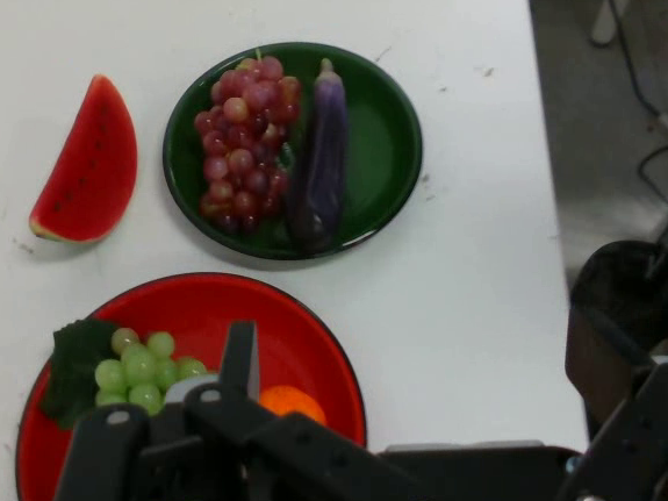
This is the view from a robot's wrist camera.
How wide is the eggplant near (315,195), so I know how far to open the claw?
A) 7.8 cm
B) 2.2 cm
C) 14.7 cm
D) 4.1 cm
D
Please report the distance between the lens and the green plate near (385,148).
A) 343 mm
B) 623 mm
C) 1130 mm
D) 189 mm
B
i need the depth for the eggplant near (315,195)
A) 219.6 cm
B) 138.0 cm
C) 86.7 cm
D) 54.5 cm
D
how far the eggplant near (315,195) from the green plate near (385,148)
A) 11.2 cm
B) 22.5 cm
A
